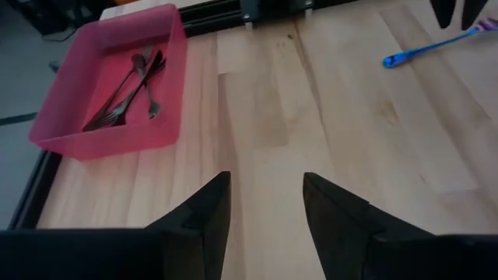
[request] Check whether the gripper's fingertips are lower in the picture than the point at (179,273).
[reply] No.
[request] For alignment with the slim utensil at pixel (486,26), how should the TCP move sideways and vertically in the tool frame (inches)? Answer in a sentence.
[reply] Go 12.4 inches right and 3.5 inches up.
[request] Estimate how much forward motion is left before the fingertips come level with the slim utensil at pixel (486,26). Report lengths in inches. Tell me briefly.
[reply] 11.2 inches more.
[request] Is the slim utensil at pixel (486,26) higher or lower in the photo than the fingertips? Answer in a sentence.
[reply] In the photo, the slim utensil at pixel (486,26) appears higher than the fingertips.
